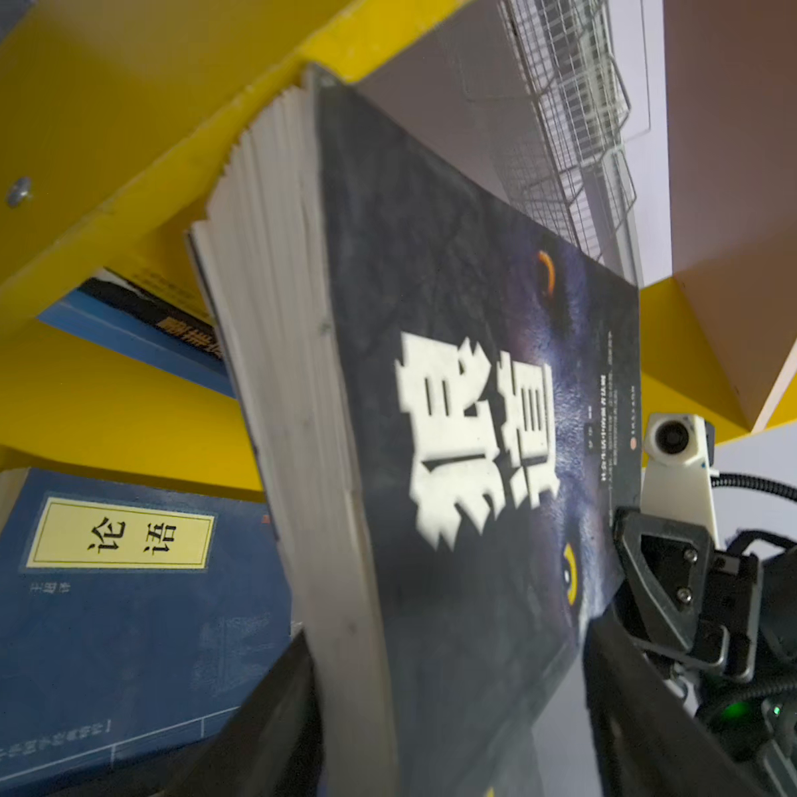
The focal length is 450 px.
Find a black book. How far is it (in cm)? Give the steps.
Pixel: (432, 339)
Edge pixels: (373, 106), (530, 724)
Size in the image = √((530 − 373)² + (724 − 106)²) = 638 px
Actual size ≈ 13.9 cm
Depth = focal length × actual size / size in the image = 450 × 13.9 / 638 = 9.8 cm
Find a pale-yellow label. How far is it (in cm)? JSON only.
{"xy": [95, 535], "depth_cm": 23.4}
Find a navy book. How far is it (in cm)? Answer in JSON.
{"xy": [121, 618], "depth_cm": 23.7}
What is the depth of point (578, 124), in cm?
51.9
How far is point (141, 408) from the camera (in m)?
0.291
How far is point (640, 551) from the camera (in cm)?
22.1
